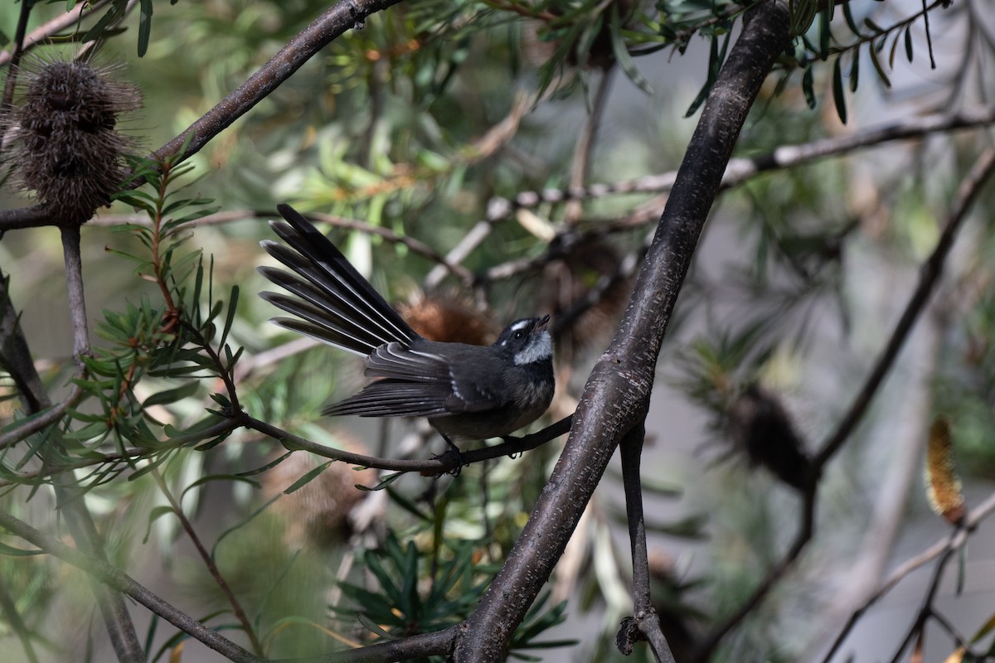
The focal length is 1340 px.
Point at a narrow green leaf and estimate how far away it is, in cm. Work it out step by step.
Pixel: (625, 53)
Endpoints: (612, 4), (647, 94)
Size in the image = sqrt((647 - 612)**2 + (94 - 4)**2) = 97 px
Real size ~ 4.3 cm
Depth = focal length * real size / size in the image = 1340 * 4.3 / 97 = 59.4 cm
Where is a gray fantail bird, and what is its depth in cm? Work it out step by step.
Pixel: (402, 352)
Endpoints: (259, 268), (536, 418)
Size in the image = sqrt((536 - 259)**2 + (418 - 268)**2) = 315 px
Real size ~ 15.2 cm
Depth = focal length * real size / size in the image = 1340 * 15.2 / 315 = 64.7 cm
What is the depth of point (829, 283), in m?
0.841
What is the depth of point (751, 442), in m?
0.787
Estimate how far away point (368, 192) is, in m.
0.825
